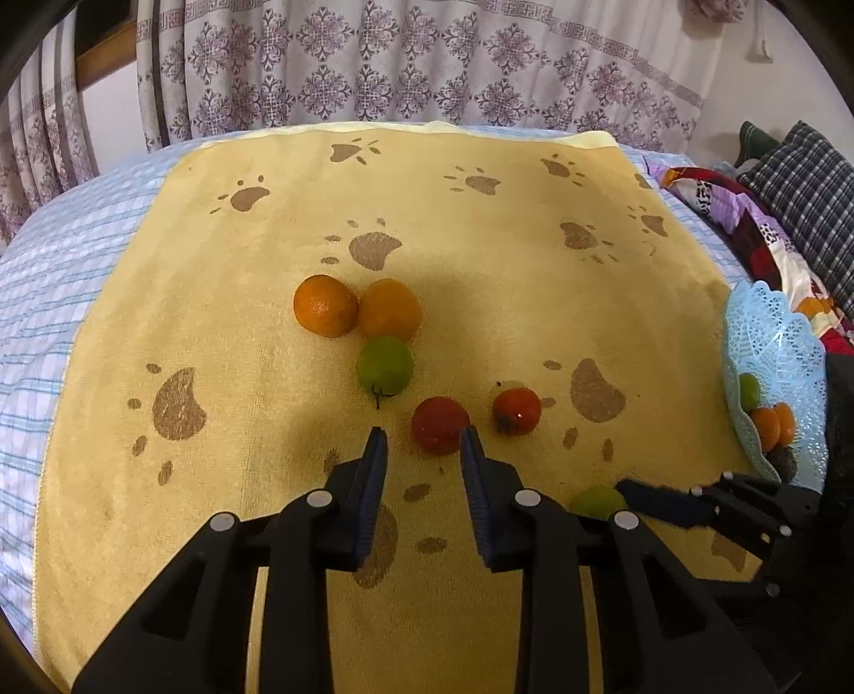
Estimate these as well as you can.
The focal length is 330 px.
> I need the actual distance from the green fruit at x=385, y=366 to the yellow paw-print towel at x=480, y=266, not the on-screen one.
My estimate is 12.1 cm.
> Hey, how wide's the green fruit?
Maybe 2.9 cm.
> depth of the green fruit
Close to 15.8 cm.
